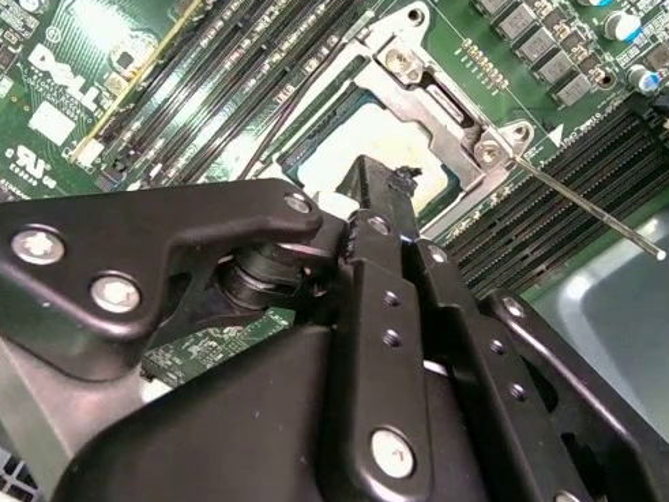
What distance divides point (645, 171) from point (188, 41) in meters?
0.166

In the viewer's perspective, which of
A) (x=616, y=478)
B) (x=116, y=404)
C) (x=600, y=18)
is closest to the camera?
(x=116, y=404)

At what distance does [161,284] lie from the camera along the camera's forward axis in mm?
74

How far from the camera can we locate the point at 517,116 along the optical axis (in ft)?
0.611

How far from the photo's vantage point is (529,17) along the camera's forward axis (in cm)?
16.2

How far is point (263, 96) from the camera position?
0.600 feet

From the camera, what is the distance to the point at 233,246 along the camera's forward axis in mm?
98

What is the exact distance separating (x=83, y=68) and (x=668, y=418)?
217 mm

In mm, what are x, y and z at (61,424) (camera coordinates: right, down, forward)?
(-31, 20, 61)

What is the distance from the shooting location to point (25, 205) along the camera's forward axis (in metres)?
0.072

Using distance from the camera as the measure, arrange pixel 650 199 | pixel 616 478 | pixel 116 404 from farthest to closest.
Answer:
pixel 650 199, pixel 616 478, pixel 116 404

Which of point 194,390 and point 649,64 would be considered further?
point 649,64

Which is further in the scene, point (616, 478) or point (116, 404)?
point (616, 478)

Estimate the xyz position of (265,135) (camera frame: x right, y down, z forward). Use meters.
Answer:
(-0.025, -0.041, 0.190)

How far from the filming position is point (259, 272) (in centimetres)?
10.8

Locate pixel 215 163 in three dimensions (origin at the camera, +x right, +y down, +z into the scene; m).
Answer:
(-0.043, -0.032, 0.196)

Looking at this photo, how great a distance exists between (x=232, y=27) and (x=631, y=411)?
0.152 meters

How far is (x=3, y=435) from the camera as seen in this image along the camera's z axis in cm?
7.5

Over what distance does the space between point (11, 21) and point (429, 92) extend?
0.141m

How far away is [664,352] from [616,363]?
0.051ft

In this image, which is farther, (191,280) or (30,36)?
(30,36)

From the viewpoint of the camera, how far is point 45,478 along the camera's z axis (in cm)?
6.3
